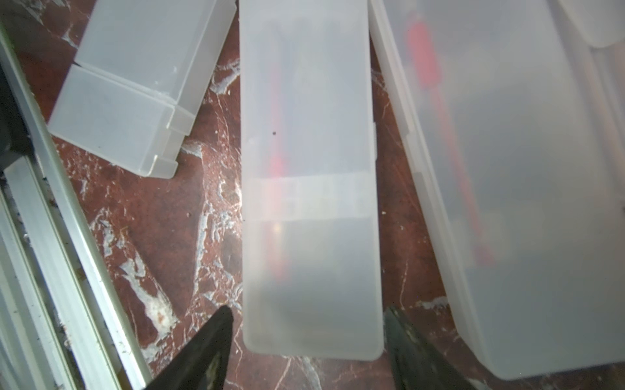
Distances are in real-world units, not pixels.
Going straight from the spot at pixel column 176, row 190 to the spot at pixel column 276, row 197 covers 8 cm.
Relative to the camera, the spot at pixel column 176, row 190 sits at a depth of 14 cm.
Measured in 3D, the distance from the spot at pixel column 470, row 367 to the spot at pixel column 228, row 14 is 24 cm.
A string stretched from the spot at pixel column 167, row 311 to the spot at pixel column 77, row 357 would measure 7 cm.
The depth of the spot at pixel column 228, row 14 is 14 cm.
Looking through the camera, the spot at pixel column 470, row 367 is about 11 cm away.
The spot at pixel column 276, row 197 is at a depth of 11 cm.
